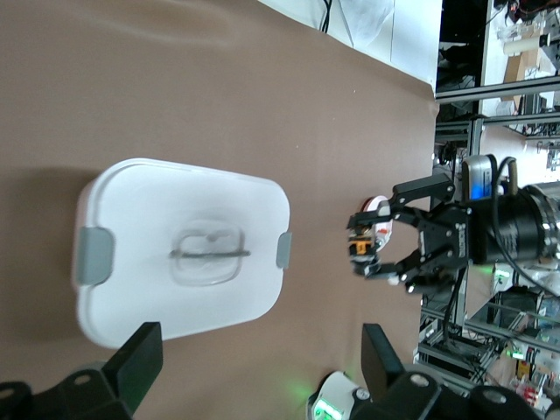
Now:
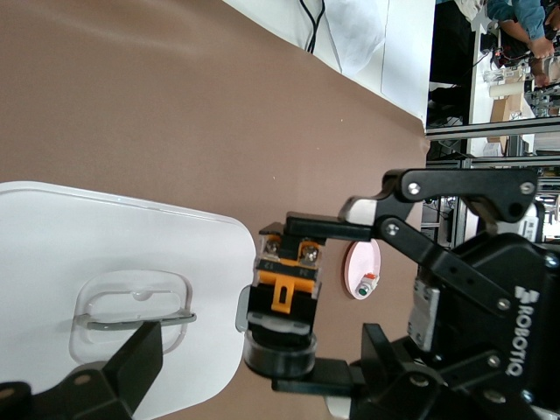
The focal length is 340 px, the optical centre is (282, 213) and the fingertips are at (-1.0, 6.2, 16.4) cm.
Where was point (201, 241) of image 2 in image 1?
[249, 198]
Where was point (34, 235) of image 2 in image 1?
[146, 195]
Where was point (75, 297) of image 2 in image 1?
[172, 237]
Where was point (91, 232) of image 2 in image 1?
[179, 192]
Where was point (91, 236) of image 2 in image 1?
[179, 195]
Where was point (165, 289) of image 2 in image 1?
[226, 234]
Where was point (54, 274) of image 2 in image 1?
[159, 221]
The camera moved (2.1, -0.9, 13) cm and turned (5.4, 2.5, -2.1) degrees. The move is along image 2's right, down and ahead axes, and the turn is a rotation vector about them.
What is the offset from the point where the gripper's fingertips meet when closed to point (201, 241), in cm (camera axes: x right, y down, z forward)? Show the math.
In image 1: (249, 198)
Lens distortion: small
Corrected for the turn = (249, 198) rotated by (-5.4, -2.5, 2.1) degrees = (234, 229)
Shift in x = 234 - 201 = 33 px
Pixels from centre = 234 - 282 = -48 px
Depth = (focal length * move right - pixels from centre * move ahead) / shift = (340 * 2.1 - (-48) * 13) / 33 = (714 - (-624)) / 33 = 1338 / 33 = 40.5 cm
Right of the camera = (x - centre x) * depth / focal length = (201 - 282) * 40.5 / 340 = -9.6 cm
Down from the camera = (y - centre y) * depth / focal length = (241 - 213) * 40.5 / 340 = 3.3 cm
Offset = (right, down, depth) - fingertips = (-9.6, 3.3, 40.5) - (-1.0, 6.2, 16.4) = (-8.6, -2.9, 24.1) cm
Is that point where the fingertips would close? no
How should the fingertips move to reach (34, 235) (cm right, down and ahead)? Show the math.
In image 1: (146, 195)
Lens distortion: small
Corrected for the turn = (146, 195) rotated by (-5.4, -2.5, 2.1) degrees = (129, 222)
Shift in x = 129 - 34 = 95 px
Pixels from centre = 129 - 282 = -153 px
Depth = (focal length * move right - pixels from centre * move ahead) / shift = (340 * 2.1 - (-153) * 13) / 95 = (714 - (-1989)) / 95 = 2703 / 95 = 28.5 cm
Right of the camera: about -21.1 cm
Down from the camera: about 1.9 cm
Offset = (right, down, depth) - fingertips = (-21.1, 1.9, 28.5) - (-1.0, 6.2, 16.4) = (-20.1, -4.3, 12.1) cm
Is that point where the fingertips would close? no
